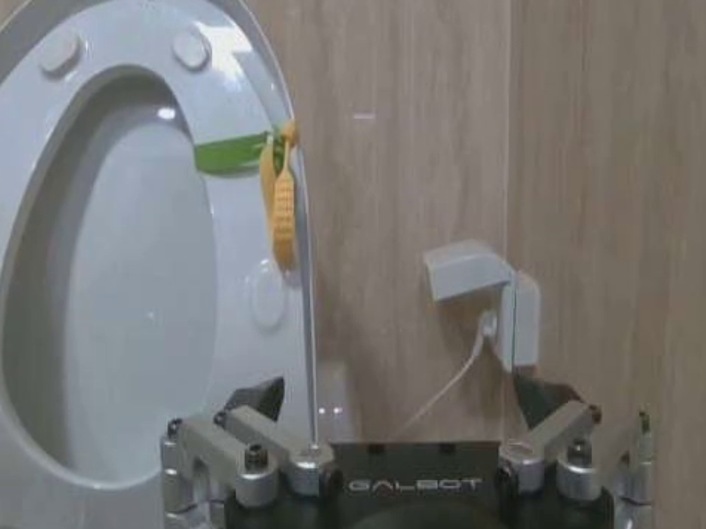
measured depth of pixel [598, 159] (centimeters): 56.2
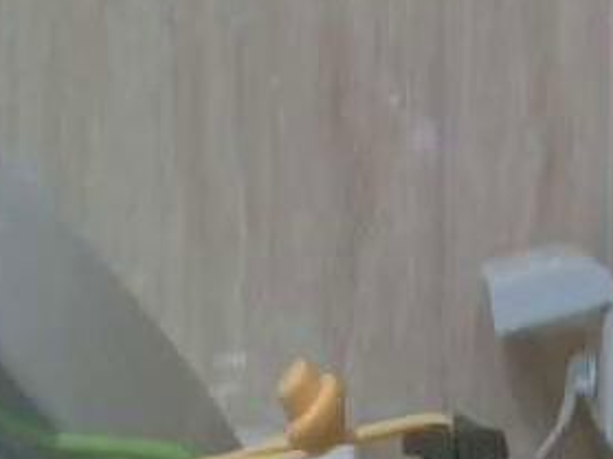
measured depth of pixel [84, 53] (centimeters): 69.8
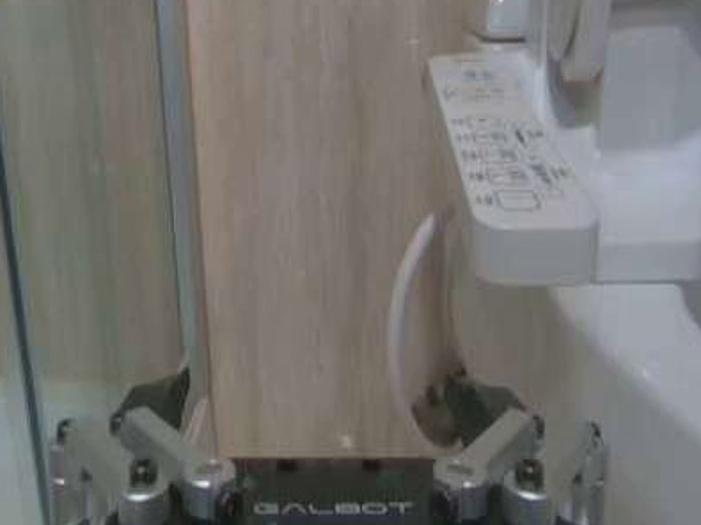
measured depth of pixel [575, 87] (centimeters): 42.5
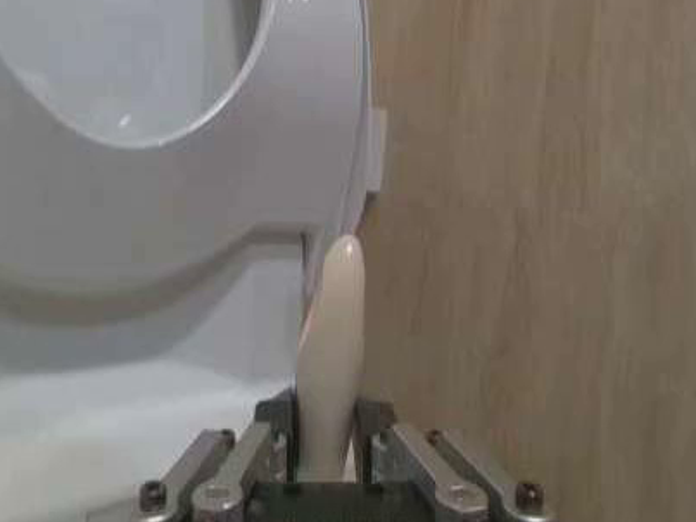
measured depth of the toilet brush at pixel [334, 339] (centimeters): 18.1
